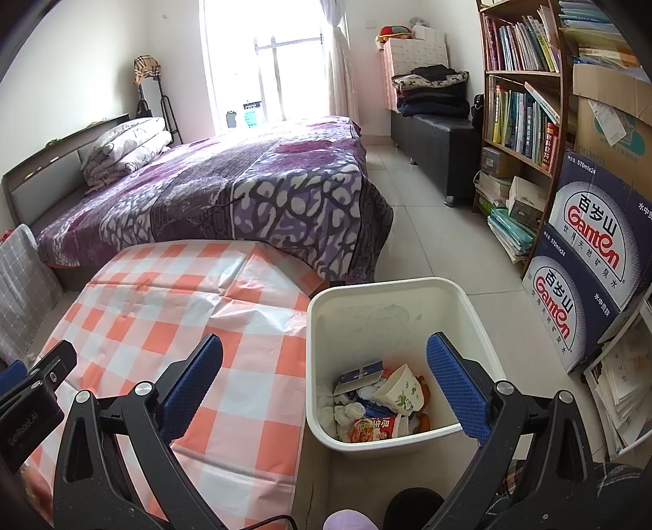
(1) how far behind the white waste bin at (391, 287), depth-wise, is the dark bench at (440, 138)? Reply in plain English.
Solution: Along the viewing axis, the dark bench at (440, 138) lies beyond the white waste bin at (391, 287) by 24.5 in.
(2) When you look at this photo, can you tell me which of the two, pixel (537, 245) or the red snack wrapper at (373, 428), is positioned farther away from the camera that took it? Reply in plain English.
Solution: Checking pixel (537, 245) against the red snack wrapper at (373, 428), the farther from the camera turns out to be pixel (537, 245).
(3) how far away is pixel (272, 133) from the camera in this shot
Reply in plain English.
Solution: The image puts pixel (272, 133) at a depth of 44.6 in.
